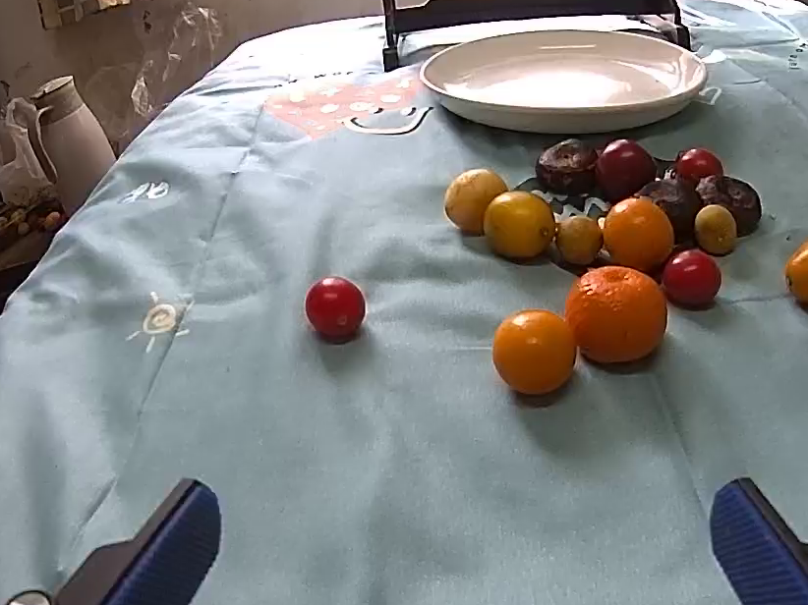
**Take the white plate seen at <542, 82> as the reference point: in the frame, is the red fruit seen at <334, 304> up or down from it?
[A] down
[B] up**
A

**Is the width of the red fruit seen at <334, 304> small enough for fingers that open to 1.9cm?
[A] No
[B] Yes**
A

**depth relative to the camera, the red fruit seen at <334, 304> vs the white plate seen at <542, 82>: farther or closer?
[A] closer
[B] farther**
A

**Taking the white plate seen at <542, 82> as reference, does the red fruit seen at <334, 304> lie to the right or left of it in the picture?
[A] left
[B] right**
A

